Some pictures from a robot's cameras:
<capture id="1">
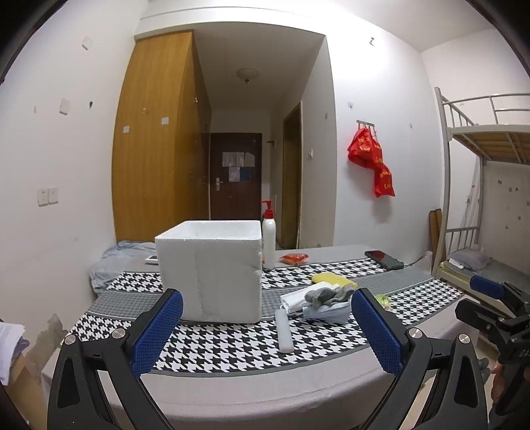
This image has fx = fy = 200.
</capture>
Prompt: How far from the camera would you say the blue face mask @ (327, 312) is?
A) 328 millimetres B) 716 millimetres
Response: A) 328 millimetres

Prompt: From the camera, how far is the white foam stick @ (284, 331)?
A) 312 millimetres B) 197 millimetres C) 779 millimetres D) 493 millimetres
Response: A) 312 millimetres

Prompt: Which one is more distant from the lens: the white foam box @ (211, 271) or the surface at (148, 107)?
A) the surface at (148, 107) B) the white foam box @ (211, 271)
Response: A) the surface at (148, 107)

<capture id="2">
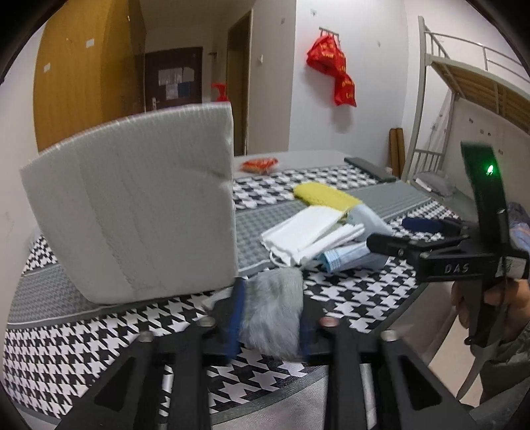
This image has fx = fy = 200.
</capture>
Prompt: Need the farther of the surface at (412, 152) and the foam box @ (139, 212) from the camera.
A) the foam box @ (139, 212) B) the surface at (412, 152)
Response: B) the surface at (412, 152)

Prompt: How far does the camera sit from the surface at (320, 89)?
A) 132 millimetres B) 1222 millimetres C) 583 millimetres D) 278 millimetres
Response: B) 1222 millimetres

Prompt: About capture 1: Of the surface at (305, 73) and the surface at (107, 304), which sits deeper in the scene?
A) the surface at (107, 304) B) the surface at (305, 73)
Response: B) the surface at (305, 73)

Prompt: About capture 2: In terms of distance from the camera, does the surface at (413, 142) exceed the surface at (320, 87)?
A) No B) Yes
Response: A) No

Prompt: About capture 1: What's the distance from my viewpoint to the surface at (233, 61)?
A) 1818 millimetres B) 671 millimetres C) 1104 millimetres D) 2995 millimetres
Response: A) 1818 millimetres

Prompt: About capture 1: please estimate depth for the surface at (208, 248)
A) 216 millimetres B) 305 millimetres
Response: B) 305 millimetres

